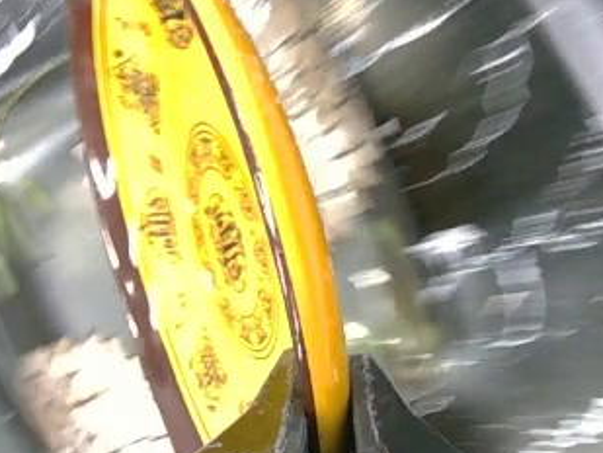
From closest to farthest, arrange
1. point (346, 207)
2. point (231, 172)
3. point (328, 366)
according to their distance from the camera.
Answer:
point (328, 366), point (231, 172), point (346, 207)

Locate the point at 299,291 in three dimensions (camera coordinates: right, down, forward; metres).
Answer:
(0.000, 0.010, 0.111)

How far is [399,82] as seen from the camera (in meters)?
0.32

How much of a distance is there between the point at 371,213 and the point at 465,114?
2.23 inches

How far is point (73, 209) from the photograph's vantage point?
1.195ft

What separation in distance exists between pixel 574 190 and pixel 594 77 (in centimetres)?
4.6

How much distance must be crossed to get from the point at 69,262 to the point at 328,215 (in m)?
0.13

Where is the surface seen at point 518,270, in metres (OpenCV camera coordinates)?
(0.092, 0.019, 0.319)

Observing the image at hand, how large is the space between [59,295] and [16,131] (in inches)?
3.11

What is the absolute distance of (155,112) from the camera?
20.1 cm

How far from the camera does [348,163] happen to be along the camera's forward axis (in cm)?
31.3

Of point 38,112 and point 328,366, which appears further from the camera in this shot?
point 38,112

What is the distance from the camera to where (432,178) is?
32.4 cm

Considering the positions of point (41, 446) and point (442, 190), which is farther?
point (41, 446)

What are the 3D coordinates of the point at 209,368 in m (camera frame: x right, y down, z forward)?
(-0.025, 0.039, 0.210)

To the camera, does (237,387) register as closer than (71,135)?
Yes

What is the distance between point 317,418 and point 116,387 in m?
0.27

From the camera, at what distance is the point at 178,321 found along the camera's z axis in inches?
8.61

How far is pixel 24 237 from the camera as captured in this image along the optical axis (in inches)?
14.70

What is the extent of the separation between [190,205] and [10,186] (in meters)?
0.20

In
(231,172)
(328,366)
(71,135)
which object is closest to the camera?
(328,366)

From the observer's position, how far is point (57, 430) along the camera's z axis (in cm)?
36.6

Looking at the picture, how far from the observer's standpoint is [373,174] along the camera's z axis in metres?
0.31
